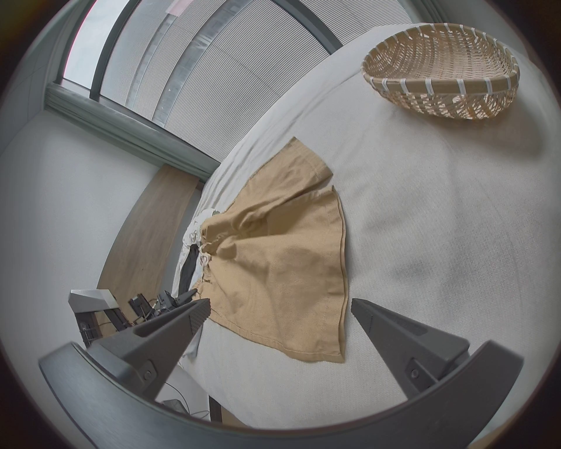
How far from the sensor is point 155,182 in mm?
1037

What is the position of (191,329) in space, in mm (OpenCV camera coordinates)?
(-48, 57, 65)

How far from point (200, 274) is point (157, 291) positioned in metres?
0.625

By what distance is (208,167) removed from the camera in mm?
1278

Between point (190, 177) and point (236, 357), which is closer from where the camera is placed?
point (236, 357)

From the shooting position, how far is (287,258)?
0.618ft

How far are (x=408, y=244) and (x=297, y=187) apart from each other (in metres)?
0.191

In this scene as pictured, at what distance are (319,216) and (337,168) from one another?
0.085m

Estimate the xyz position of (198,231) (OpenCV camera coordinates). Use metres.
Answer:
(-0.349, 0.026, 0.602)

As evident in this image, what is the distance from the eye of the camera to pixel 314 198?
228 millimetres

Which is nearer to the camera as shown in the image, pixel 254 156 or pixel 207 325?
pixel 207 325

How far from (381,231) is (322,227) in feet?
0.262

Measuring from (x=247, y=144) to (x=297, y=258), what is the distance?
0.837 m

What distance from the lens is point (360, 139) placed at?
0.688ft

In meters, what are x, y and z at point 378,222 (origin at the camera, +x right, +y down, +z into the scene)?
(0.108, -0.003, 0.147)

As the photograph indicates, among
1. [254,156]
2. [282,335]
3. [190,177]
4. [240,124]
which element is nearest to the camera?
[282,335]

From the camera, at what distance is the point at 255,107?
961 millimetres

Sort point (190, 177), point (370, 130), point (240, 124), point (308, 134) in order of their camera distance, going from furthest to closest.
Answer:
point (190, 177), point (240, 124), point (308, 134), point (370, 130)

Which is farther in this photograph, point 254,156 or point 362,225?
point 254,156

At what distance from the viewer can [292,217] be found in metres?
0.252

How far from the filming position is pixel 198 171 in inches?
50.84

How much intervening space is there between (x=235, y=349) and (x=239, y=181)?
538mm

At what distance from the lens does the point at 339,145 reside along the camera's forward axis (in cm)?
24.1
